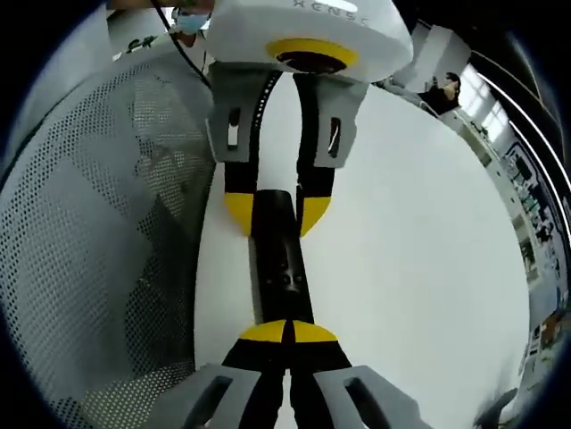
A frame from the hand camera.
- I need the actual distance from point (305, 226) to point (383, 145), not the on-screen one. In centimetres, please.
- Roughly 25.4 cm in a straight line.
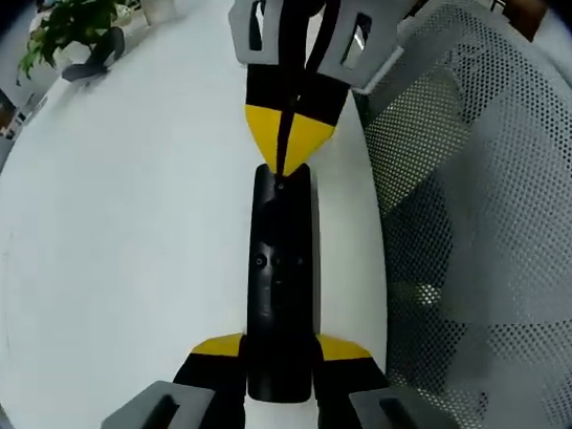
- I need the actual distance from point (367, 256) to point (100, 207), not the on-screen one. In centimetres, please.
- Roughly 25.2 cm in a straight line.
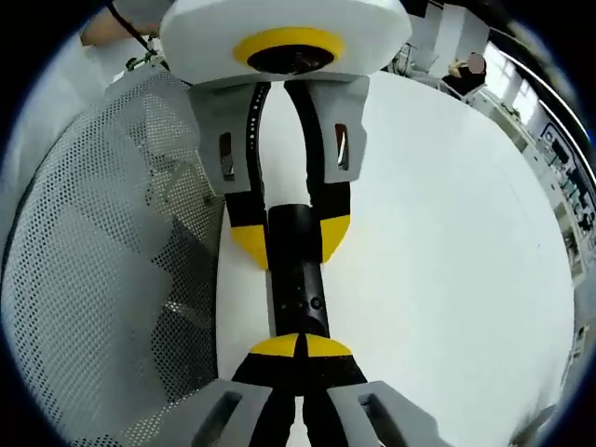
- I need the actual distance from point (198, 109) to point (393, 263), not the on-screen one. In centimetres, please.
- Roughly 19.4 cm in a straight line.
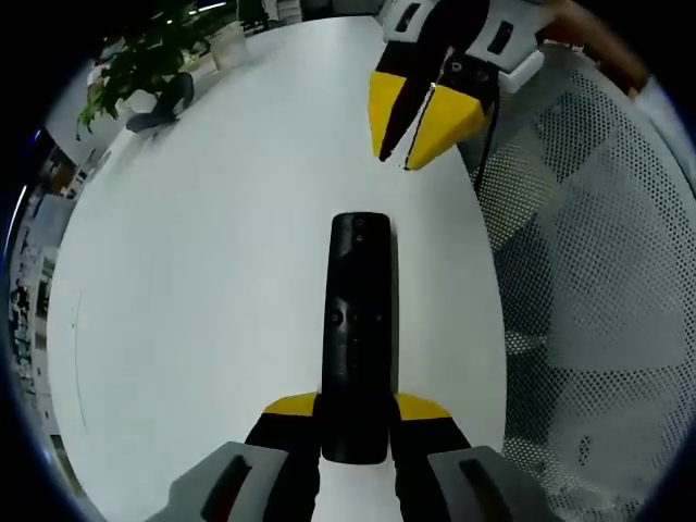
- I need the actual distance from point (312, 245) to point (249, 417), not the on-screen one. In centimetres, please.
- Roughly 13.9 cm in a straight line.
